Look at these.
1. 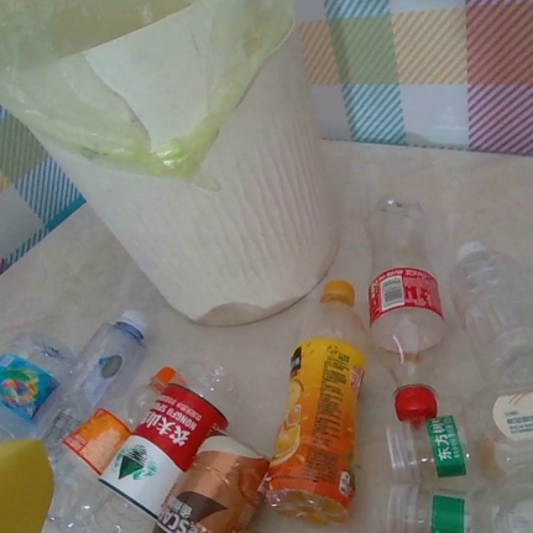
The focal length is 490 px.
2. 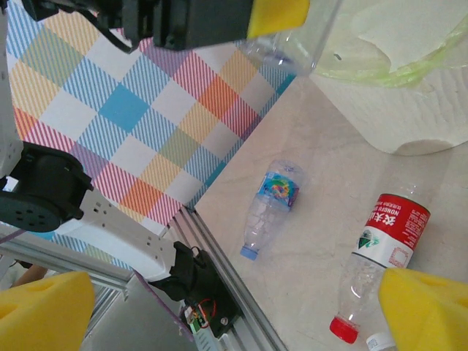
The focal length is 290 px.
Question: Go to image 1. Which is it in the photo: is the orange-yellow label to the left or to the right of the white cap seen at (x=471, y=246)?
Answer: left

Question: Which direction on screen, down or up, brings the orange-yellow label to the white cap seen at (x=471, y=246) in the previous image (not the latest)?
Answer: up

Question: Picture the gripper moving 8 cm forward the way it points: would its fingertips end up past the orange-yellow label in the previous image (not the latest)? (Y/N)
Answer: N

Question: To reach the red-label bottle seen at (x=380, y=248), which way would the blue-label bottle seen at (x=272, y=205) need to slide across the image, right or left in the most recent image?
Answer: right

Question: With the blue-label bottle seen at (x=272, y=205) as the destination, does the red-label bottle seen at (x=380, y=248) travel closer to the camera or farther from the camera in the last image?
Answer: farther

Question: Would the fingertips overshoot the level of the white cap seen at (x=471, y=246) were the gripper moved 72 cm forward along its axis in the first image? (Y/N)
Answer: Y

